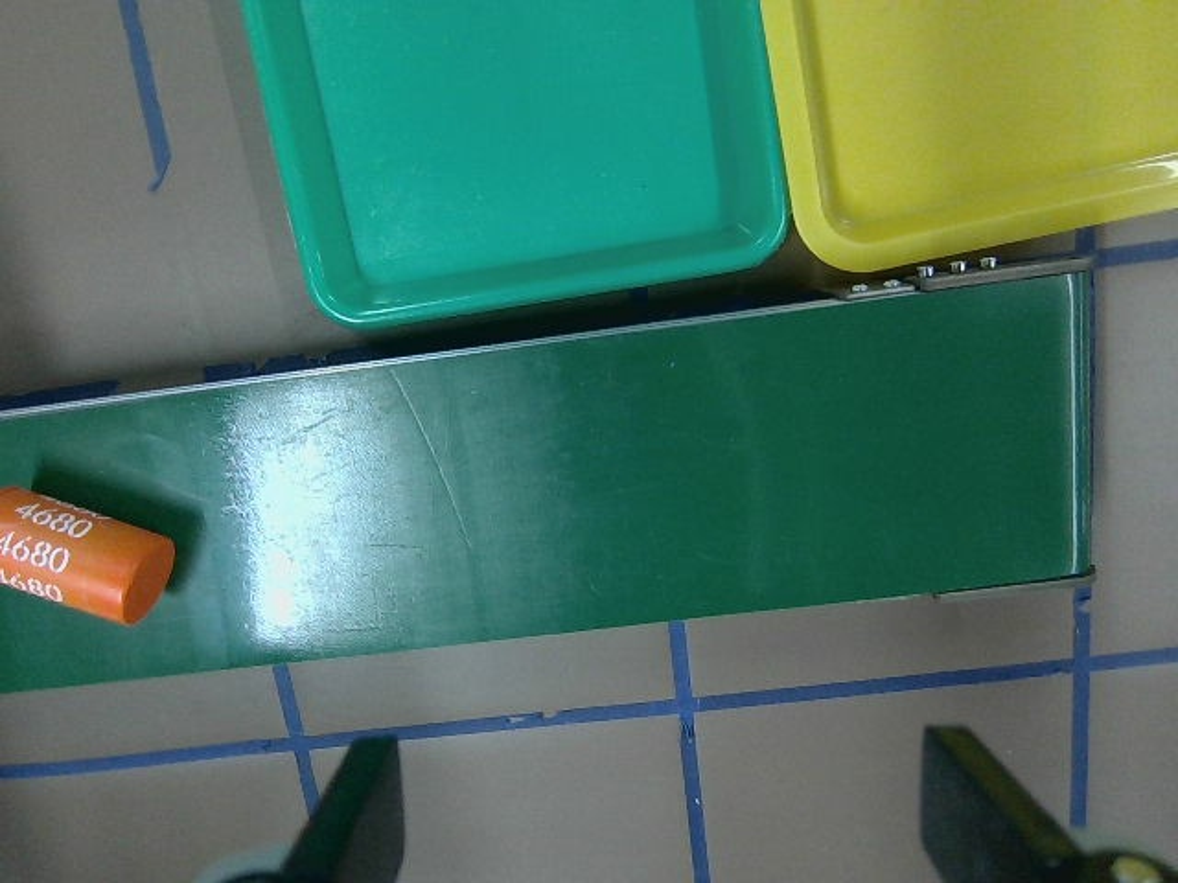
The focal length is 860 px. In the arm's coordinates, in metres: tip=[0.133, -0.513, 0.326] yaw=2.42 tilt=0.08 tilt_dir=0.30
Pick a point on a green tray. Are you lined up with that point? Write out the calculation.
Green tray: at (508, 151)
Spot straight below the gripper: (640, 463)
Gap right in the picture ≈ -0.065 m
Gap up in the picture ≈ 0.156 m
Picture right, in the arm's axes = (cos(yaw), sin(yaw)) = (cos(2.42), sin(2.42)) = (-0.751, 0.661)
Picture up, in the arm's axes = (-sin(yaw), cos(yaw)) = (-0.661, -0.751)
Move = gap right × picture right + gap up × picture up = -0.065 × (-0.751, 0.661) + 0.156 × (-0.661, -0.751) = (-0.054, -0.160) m
New position = tip + move = (0.133, -0.513) + (-0.054, -0.160) = (0.079, -0.673) m
Distance to move = √((-0.054)² + (-0.160)²) = 0.169 m
Lined up (within 0.02 m)? 0.169 ≥ 0.02, so no
